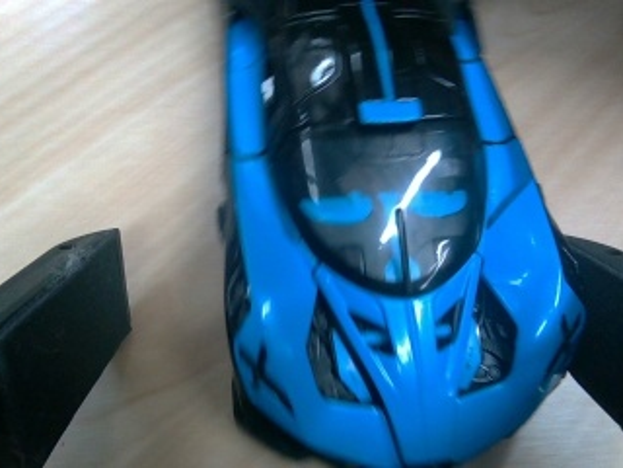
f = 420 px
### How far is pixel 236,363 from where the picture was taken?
Roughly 67 millimetres.

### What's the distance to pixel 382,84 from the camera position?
76 millimetres from the camera.

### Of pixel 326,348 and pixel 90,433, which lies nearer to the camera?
Pixel 326,348 sits closer.

